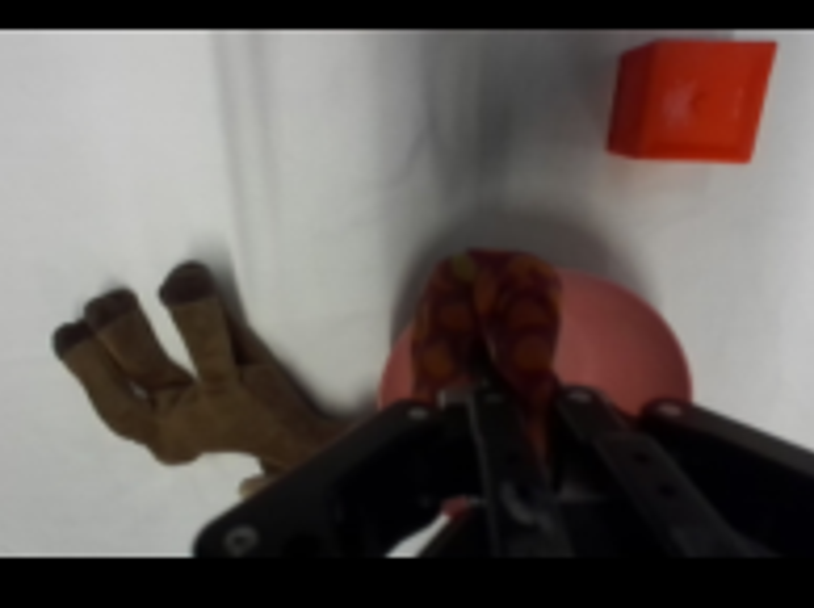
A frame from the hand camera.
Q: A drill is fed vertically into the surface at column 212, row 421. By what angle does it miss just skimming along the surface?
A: 83 degrees
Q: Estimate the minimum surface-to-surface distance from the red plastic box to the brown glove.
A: 23.2cm
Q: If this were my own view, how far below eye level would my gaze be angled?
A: 71 degrees
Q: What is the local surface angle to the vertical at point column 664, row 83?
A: 88 degrees
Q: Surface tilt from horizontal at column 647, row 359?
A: 61 degrees
